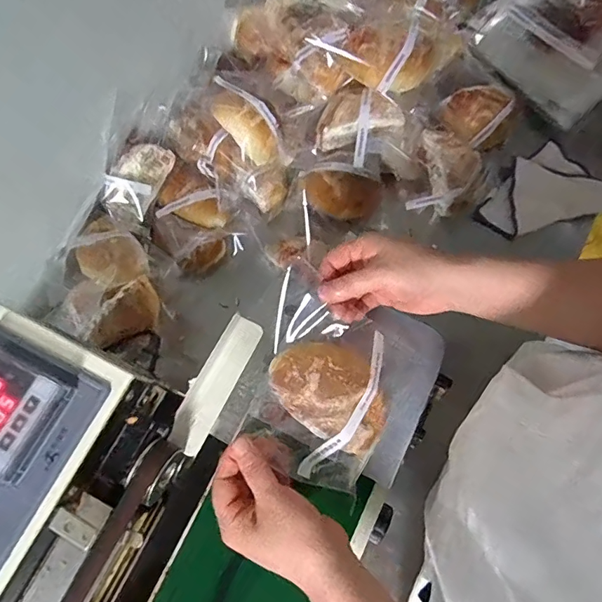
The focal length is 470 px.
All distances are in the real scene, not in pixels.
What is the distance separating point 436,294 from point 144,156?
41.5 cm

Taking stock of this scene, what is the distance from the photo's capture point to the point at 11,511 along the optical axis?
32.6 cm

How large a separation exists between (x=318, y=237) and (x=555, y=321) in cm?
31.3

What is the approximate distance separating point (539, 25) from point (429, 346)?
0.558m

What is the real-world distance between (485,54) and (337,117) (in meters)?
0.285

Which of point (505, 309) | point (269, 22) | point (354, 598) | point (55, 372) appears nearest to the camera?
point (354, 598)

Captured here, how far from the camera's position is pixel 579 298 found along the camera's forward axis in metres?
0.366

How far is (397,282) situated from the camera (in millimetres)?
377

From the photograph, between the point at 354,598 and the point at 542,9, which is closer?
the point at 354,598

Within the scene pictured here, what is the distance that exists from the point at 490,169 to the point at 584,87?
169mm

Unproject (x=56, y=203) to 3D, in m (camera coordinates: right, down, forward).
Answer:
(-0.379, -0.152, 0.723)

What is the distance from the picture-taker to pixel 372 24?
563 mm

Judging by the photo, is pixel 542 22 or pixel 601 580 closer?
pixel 601 580

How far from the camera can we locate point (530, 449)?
0.304 m

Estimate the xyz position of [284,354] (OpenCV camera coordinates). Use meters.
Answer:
(-0.014, 0.045, 0.393)

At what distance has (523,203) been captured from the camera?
66.9 centimetres

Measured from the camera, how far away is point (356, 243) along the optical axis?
399 millimetres

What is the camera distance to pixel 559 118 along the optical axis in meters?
0.685

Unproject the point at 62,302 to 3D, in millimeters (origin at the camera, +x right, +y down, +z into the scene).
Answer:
(-288, 2, 564)

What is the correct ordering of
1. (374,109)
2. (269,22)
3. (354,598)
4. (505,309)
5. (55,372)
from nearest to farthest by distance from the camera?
(354,598) → (55,372) → (505,309) → (374,109) → (269,22)

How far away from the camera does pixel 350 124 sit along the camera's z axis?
23.33 inches

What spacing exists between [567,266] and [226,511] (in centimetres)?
32.4

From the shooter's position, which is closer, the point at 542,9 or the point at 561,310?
the point at 561,310
